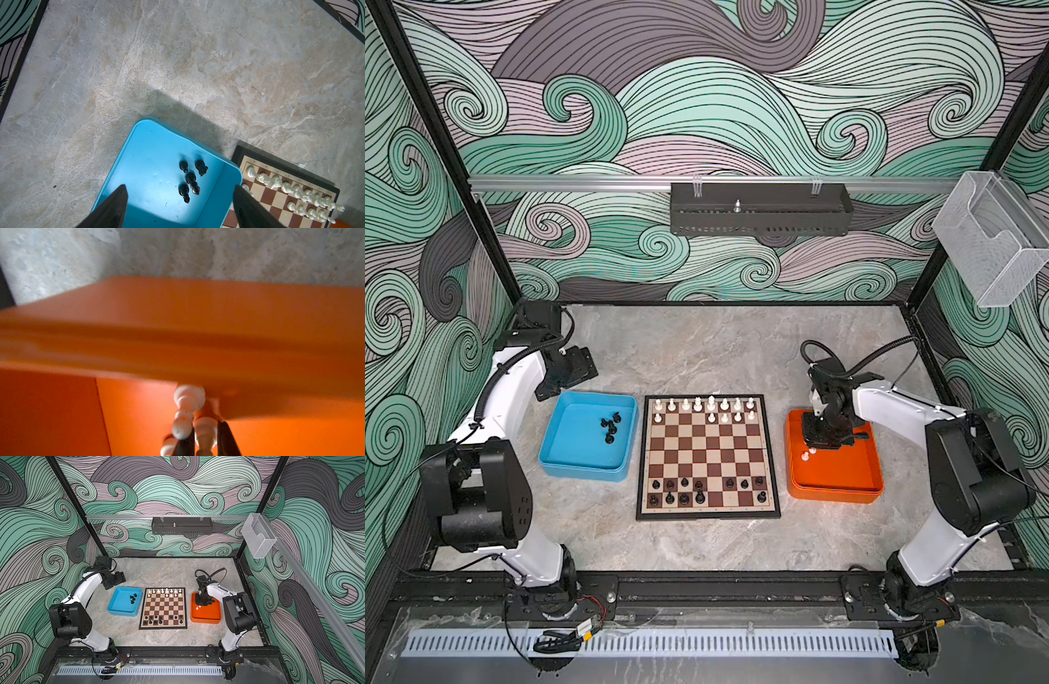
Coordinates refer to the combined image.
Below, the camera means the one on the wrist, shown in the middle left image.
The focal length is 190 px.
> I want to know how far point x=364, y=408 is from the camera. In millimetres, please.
About 85 millimetres.
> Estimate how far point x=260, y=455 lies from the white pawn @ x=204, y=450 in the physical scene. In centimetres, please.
About 3.9 centimetres.
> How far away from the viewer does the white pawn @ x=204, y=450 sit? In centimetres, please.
About 9.7 centimetres.
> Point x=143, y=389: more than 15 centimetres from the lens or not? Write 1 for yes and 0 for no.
0
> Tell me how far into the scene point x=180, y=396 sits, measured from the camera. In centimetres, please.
About 9.4 centimetres.
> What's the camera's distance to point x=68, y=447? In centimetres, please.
About 9.7 centimetres.
